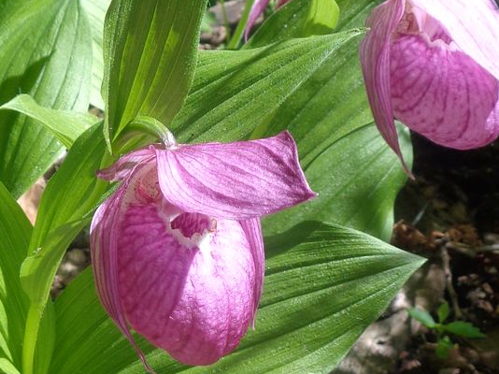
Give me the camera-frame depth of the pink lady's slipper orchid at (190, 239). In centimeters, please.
Approx. 26.8 cm
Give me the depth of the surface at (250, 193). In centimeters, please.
Approx. 25.2 cm
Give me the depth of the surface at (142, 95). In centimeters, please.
Approx. 28.1 cm
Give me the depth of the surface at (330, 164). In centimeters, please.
Approx. 37.4 cm
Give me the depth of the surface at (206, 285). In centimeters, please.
Approx. 26.4 cm
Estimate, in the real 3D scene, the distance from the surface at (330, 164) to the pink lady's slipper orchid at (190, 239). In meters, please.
Approx. 0.127 m
